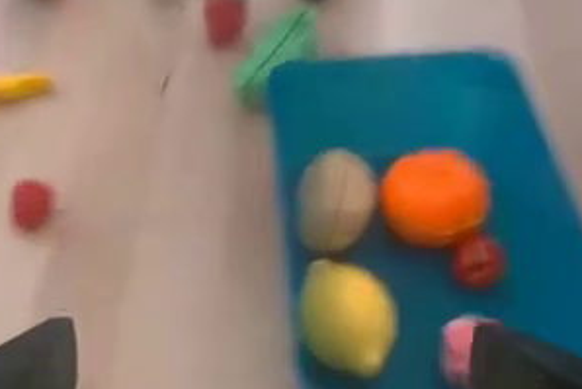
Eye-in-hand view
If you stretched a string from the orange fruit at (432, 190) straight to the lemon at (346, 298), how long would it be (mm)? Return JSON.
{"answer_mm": 78}
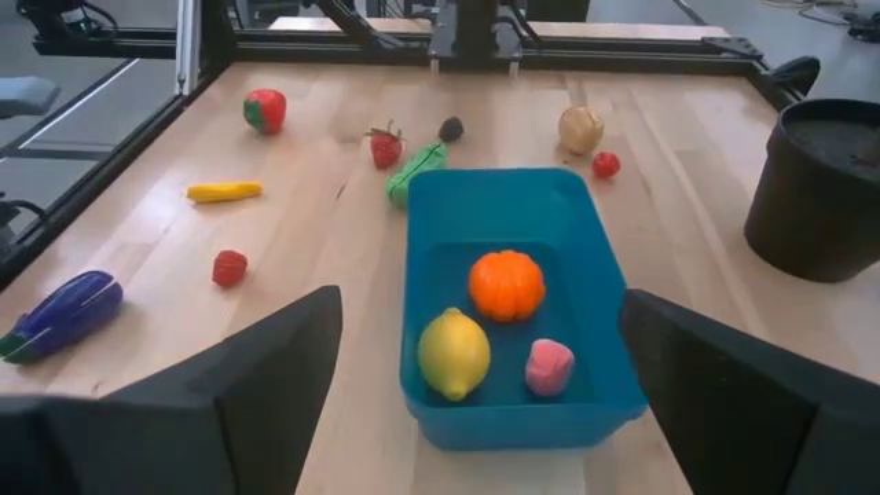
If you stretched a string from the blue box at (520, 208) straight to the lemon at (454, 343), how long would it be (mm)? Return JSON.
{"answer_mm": 141}
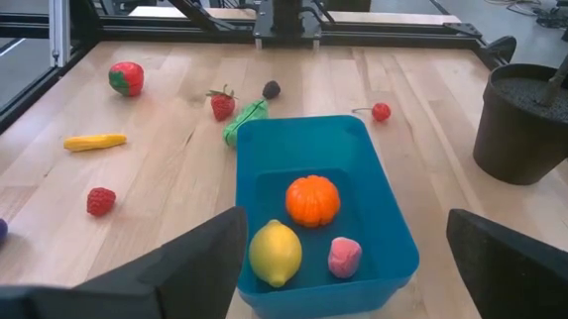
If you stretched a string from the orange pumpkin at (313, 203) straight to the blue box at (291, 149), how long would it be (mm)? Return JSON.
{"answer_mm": 83}
